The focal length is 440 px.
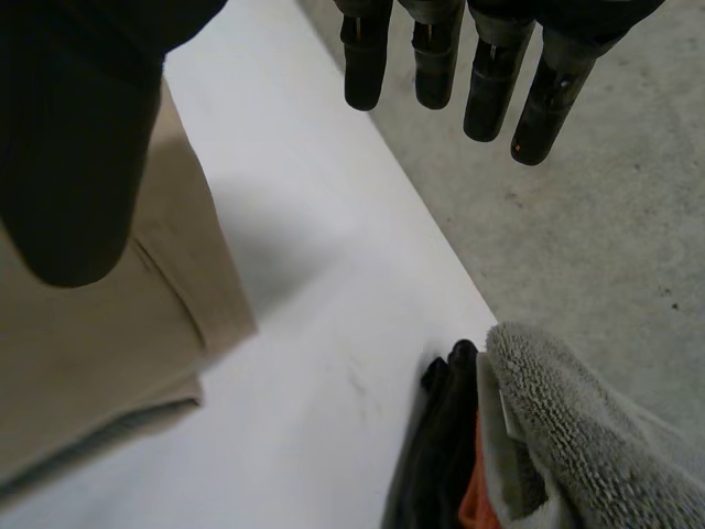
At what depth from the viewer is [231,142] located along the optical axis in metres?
0.302

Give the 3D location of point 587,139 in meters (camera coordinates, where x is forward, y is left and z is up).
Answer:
(0.529, -0.294, 0.149)

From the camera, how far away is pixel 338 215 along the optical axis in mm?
382

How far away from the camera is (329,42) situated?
0.599 metres

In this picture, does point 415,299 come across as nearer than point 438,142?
Yes

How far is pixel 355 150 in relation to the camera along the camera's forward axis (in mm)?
497

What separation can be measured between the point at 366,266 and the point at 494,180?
11.69 inches

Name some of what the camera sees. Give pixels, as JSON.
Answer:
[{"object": "grey towel", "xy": [584, 442]}, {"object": "waistband", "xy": [166, 276]}]

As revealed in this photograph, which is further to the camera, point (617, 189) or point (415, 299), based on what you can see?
point (617, 189)

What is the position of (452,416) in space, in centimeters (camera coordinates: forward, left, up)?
(30.1, -7.2, -10.8)

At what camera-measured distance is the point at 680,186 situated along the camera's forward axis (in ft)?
1.679

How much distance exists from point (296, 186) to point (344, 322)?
115mm

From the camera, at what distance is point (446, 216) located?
2.042 ft

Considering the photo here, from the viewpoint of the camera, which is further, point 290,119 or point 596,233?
point 596,233

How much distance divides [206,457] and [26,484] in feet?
0.209

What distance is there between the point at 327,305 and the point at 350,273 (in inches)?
2.13

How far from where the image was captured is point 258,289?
0.254 meters

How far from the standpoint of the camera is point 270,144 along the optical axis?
1.130ft
